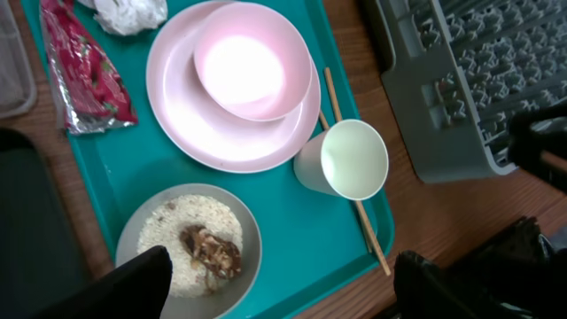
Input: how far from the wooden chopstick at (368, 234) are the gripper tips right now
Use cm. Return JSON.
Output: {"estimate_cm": 28.5}
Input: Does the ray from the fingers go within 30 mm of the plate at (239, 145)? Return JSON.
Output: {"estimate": false}
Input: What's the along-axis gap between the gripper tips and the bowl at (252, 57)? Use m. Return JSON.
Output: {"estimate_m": 0.272}
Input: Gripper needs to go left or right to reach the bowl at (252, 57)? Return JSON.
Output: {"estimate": "left"}
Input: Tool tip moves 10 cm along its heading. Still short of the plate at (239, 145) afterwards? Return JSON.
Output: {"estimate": true}
